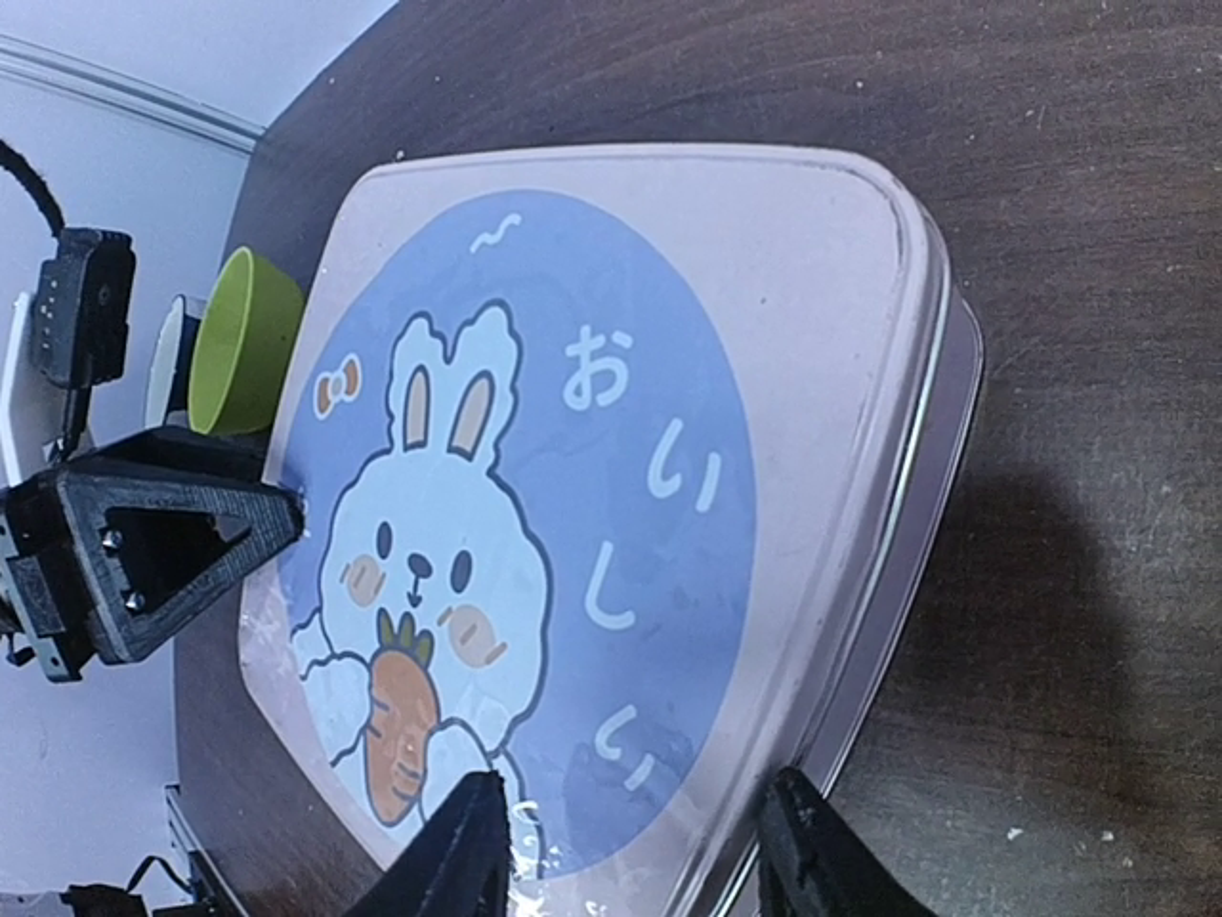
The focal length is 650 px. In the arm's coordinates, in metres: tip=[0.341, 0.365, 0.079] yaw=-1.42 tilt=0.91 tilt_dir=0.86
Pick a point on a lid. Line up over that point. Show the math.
Lid: at (604, 383)
Where the gripper would land: (665, 788)
Gap right in the image ≈ -0.008 m
Gap up in the image ≈ 0.071 m
Image right, in the arm's axes = (cos(yaw), sin(yaw)) = (cos(-1.42), sin(-1.42)) = (0.150, -0.989)
Image up, in the arm's axes = (-sin(yaw), cos(yaw)) = (0.989, 0.150)
Move = gap right × image right + gap up × image up = -0.008 × (0.150, -0.989) + 0.071 × (0.989, 0.150) = (0.069, 0.019) m
Target = tip + move = (0.341, 0.365) + (0.069, 0.019) = (0.410, 0.384) m
Distance to move = √(0.069² + 0.019²) = 0.072 m
Lined up to begin with (within 0.02 m)? 0.072 ≥ 0.02, so no
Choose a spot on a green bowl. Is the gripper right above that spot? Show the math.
Green bowl: at (252, 319)
Where the gripper would land: (665, 788)
Gap right in the image ≈ -0.252 m
Gap up in the image ≈ 0.169 m
Image right, in the arm's axes = (cos(yaw), sin(yaw)) = (cos(-1.42), sin(-1.42)) = (0.150, -0.989)
Image up, in the arm's axes = (-sin(yaw), cos(yaw)) = (0.989, 0.150)
Move = gap right × image right + gap up × image up = -0.252 × (0.150, -0.989) + 0.169 × (0.989, 0.150) = (0.129, 0.275) m
Target = tip + move = (0.341, 0.365) + (0.129, 0.275) = (0.470, 0.640) m
Distance to move = √(0.129² + 0.275²) = 0.304 m
Lined up (within 0.02 m)? 0.304 ≥ 0.02, so no
